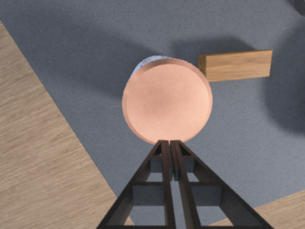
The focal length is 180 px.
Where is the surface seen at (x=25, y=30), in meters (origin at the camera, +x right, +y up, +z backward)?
(-0.154, 0.102, -0.222)

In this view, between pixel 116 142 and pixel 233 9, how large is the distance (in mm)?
235

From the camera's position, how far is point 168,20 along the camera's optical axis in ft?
0.741

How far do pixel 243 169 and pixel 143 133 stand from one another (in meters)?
0.228

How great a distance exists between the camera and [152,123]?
0.493ft

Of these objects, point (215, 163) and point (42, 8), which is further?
point (215, 163)

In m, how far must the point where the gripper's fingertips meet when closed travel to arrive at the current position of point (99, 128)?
0.174

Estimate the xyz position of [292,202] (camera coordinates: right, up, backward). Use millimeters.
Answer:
(1204, -762, -1583)

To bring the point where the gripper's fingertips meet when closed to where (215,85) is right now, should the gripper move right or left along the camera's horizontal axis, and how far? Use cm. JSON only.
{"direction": "right", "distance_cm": 7.7}

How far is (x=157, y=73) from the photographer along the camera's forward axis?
0.138 metres

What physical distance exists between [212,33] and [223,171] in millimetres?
211

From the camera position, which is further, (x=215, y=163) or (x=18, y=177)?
(x=18, y=177)

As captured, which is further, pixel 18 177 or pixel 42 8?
pixel 18 177

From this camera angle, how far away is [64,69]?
0.239 m

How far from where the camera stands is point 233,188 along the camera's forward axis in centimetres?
31.4

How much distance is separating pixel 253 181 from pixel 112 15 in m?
0.332

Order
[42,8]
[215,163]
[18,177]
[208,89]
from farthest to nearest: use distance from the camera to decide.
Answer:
[18,177]
[215,163]
[42,8]
[208,89]

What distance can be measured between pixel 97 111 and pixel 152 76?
0.479 feet

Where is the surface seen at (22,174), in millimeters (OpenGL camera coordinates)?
(-974, -448, -1375)

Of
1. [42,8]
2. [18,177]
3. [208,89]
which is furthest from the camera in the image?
[18,177]

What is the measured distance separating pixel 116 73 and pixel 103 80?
0.020 meters

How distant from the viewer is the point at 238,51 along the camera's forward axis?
0.241 m

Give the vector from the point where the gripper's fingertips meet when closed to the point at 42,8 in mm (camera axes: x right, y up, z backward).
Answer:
(-140, 144, -99)

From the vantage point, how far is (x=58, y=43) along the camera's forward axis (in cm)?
22.9

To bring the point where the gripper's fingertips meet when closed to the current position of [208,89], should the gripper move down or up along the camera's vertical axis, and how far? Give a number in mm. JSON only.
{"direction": "up", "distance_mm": 39}

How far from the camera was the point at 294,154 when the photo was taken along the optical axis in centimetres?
29.7

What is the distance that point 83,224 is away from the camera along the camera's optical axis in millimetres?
1557
